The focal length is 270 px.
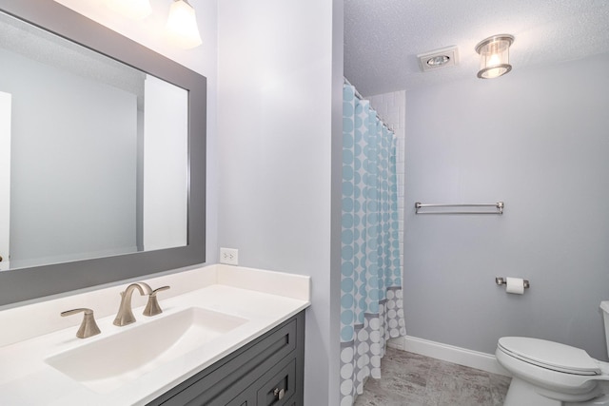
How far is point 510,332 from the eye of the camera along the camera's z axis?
2.01 m

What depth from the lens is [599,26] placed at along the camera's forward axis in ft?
4.99

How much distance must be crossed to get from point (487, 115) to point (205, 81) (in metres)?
2.06

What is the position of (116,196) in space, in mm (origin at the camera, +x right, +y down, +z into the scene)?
(-753, -27, 1076)

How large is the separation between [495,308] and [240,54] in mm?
2474

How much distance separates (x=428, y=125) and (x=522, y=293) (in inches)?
57.3

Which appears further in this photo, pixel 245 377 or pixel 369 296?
pixel 369 296

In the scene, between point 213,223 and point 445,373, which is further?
point 445,373

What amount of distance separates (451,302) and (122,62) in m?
2.62

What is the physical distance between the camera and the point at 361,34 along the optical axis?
1.64 metres

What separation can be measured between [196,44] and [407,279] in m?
2.28

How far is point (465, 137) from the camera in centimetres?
216

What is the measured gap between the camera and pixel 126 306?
0.93 m

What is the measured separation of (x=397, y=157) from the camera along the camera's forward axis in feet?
7.91

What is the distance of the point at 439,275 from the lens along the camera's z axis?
2.24m

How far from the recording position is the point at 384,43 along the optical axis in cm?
171

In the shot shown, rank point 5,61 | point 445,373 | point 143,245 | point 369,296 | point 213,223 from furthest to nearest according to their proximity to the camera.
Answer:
point 445,373 → point 369,296 → point 213,223 → point 143,245 → point 5,61

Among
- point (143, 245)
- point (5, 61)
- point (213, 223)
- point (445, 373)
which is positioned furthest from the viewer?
point (445, 373)

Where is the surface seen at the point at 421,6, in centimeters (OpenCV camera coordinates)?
(61, -103, 141)

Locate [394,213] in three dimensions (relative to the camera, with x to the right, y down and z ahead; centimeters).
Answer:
(77, 9, 231)

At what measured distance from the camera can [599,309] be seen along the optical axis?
1.76 m

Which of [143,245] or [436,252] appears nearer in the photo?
[143,245]

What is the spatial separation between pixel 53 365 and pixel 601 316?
282 cm
